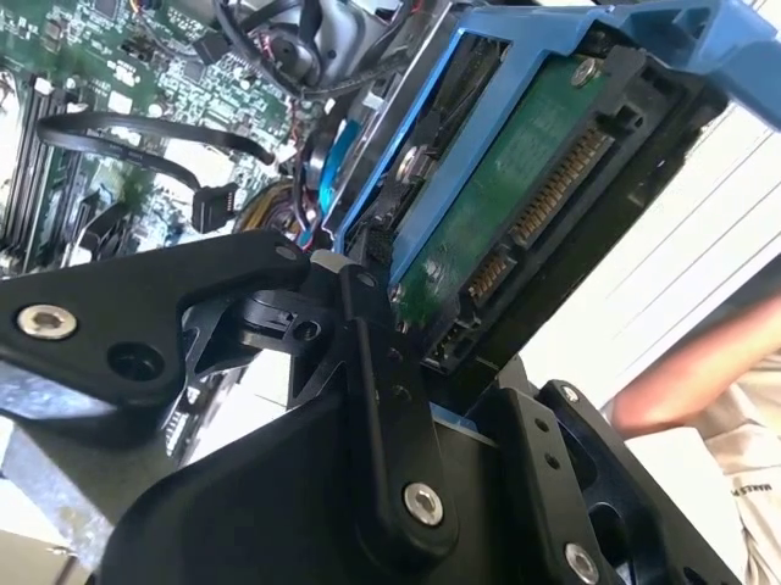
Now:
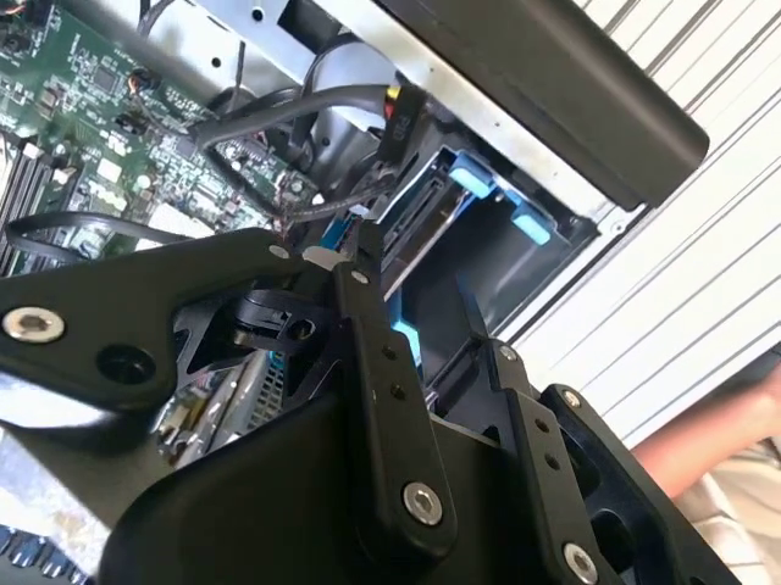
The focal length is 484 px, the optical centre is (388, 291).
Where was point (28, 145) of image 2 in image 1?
[39, 80]
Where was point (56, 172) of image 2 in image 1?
[69, 107]
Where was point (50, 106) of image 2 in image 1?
[55, 39]
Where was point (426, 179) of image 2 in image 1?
[441, 40]
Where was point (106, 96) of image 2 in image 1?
[109, 23]
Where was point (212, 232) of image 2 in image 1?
[228, 162]
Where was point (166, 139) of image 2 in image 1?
[173, 65]
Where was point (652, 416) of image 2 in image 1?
[677, 320]
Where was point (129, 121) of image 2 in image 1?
[135, 47]
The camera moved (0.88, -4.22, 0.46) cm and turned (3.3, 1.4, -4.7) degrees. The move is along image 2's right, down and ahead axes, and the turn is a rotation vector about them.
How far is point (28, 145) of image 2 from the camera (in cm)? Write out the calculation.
In image 1: (39, 80)
Lens distortion: small
Corrected for the turn = (39, 80) rotated by (-3.3, -1.4, 4.7) degrees = (47, 81)
Disparity in y = 81 − 145 = -64 px
Pixels from centre = 81 − 291 = -210 px
Depth = (focal length × move down − pixels from centre × move ahead) / disparity = (484 × (-4.22) − (-210) × 0.46) / (-64) = (-2042.48 − (-96.6)) / (-64) = -1945.88 / (-64) = 30.4 cm
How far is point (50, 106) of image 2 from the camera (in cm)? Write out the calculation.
In image 1: (55, 39)
Lens distortion: small
Corrected for the turn = (55, 39) rotated by (-3.3, -1.4, 4.7) degrees = (68, 43)
Disparity in y = 43 − 106 = -63 px
Pixels from centre = 43 − 291 = -248 px
Depth = (focal length × move down − pixels from centre × move ahead) / disparity = (484 × (-4.22) − (-248) × 0.46) / (-63) = (-2042.48 − (-114.08)) / (-63) = -1928.4 / (-63) = 30.6 cm
